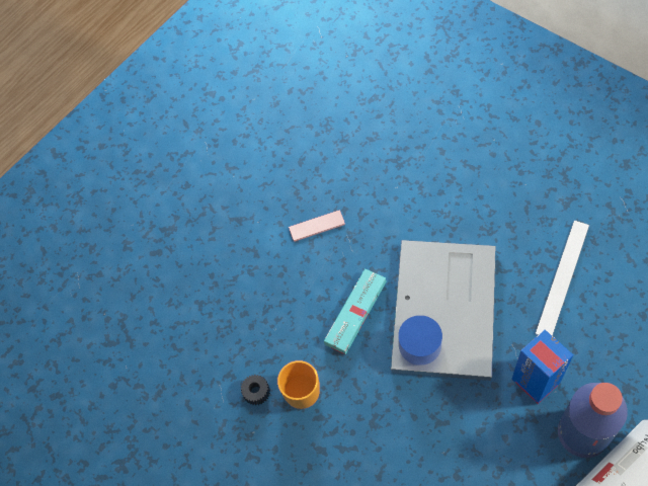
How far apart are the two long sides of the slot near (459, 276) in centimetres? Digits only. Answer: 3.0
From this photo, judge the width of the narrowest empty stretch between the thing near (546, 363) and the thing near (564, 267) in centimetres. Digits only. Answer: 3.0
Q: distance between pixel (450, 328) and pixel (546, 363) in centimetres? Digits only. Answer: 14.6
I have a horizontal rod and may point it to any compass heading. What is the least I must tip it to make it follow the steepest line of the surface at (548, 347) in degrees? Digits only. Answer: 0
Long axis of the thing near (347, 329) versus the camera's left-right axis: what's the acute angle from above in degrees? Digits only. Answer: 61
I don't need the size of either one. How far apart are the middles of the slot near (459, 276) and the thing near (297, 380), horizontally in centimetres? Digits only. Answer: 23.9
